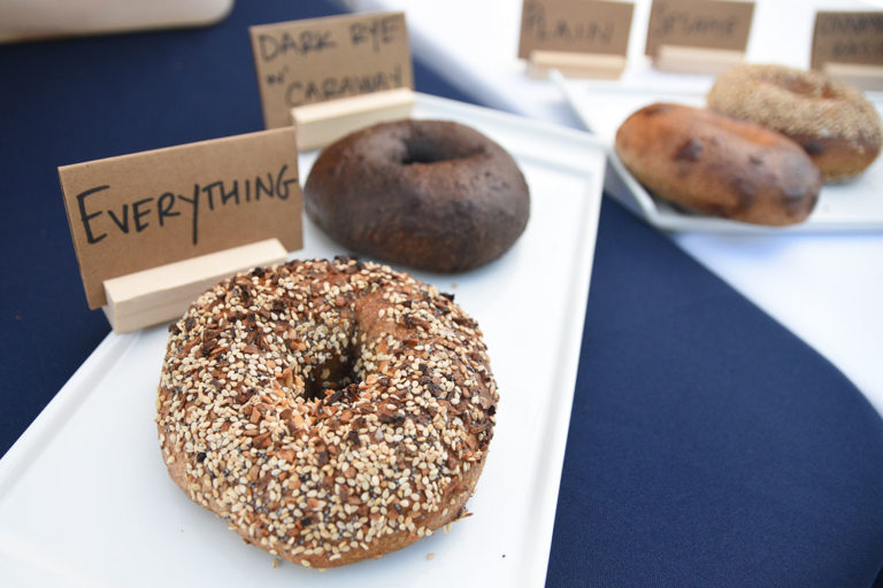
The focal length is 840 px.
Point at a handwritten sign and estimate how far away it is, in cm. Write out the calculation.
Position in the image: (181, 203)
Endpoints: (70, 231), (296, 176)
Size in pixels = √((296 - 70)² + (231 - 176)²) = 233 px
Real size ≈ 9.0 cm
Depth = focal length × real size / size in pixels = 840 × 9.0 / 233 = 32.4 cm
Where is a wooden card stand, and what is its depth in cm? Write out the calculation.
Position in the image: (179, 283)
Endpoints: (106, 312), (281, 244)
Size in pixels = √((281 - 106)² + (312 - 244)²) = 188 px
Real size ≈ 7.3 cm
Depth = focal length × real size / size in pixels = 840 × 7.3 / 188 = 32.6 cm
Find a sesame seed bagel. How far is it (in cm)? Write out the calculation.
Position in the image: (327, 408)
Endpoints: (159, 389), (492, 426)
Size in pixels = √((492 - 159)² + (426 - 389)²) = 335 px
Real size ≈ 11.0 cm
Depth = focal length × real size / size in pixels = 840 × 11.0 / 335 = 27.6 cm
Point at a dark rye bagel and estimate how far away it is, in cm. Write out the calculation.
Position in the image: (419, 194)
Endpoints: (306, 183), (529, 208)
Size in pixels = √((529 - 306)² + (208 - 183)²) = 224 px
Real size ≈ 9.9 cm
Depth = focal length × real size / size in pixels = 840 × 9.9 / 224 = 37.1 cm
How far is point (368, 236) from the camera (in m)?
0.365
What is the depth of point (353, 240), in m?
0.369
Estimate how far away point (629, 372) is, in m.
0.353
